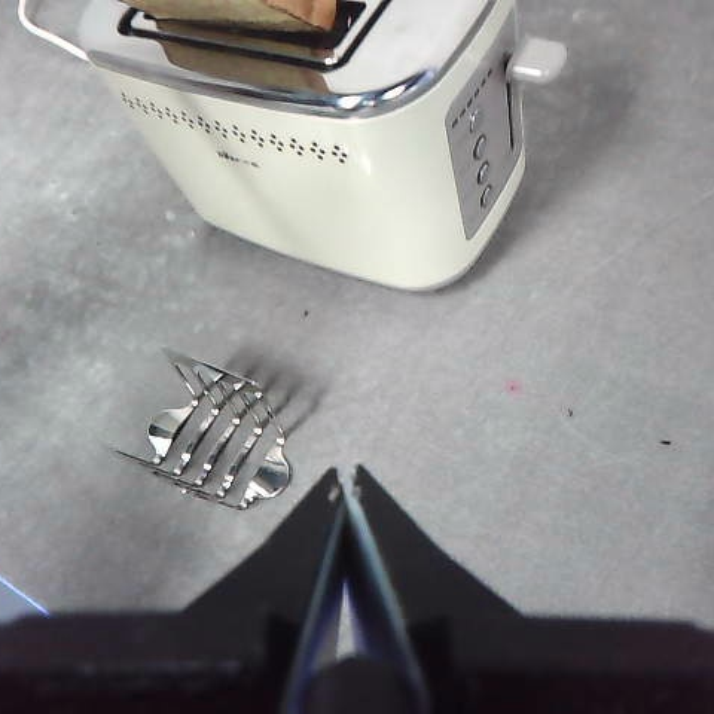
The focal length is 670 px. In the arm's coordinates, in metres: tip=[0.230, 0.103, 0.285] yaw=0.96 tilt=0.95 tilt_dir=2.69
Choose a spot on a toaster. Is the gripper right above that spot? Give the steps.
Toaster: pixel (356, 149)
Going straight down, the gripper lands at: (456, 687)
Error right in the picture ≈ -0.020 m
Error up in the picture ≈ 0.226 m
Picture right, in the arm's axes = (cos(yaw), sin(yaw)) = (cos(0.96), sin(0.96)) = (0.574, 0.819)
Picture up, in the arm's axes = (-sin(yaw), cos(yaw)) = (-0.819, 0.574)
Move = error right × picture right + error up × picture up = -0.020 × (0.574, 0.819) + 0.226 × (-0.819, 0.574) = (-0.197, 0.113) m
Goal = tip + move = (0.230, 0.103) + (-0.197, 0.113) = (0.033, 0.216) m
Distance to move = √((-0.197)² + 0.113²) = 0.227 m
Lined up (within 0.02 m)? 0.227 ≥ 0.02, so no
